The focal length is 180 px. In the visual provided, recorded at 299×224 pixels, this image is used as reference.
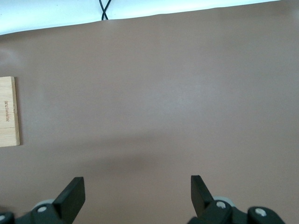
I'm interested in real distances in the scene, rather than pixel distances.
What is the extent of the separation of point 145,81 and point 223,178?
0.420 metres

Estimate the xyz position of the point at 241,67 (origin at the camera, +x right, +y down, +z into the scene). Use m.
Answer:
(0.309, -0.152, 0.609)

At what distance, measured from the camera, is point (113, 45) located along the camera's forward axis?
0.625 meters

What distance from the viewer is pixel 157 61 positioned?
2.030ft

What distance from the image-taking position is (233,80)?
1.996 ft

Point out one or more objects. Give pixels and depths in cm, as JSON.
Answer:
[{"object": "cutting board", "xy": [10, 112], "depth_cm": 61.5}]

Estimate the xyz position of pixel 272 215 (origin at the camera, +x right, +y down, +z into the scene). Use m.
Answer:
(0.063, 0.053, 0.093)

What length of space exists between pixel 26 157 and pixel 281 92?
2.959 ft

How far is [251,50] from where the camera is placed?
0.609m

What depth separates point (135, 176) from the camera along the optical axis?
2.002ft

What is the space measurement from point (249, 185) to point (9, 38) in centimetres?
97.7

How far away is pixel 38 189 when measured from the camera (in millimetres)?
620

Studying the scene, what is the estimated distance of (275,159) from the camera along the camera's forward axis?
59.7 cm

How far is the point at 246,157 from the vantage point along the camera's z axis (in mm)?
600

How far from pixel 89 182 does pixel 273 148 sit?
0.634 meters
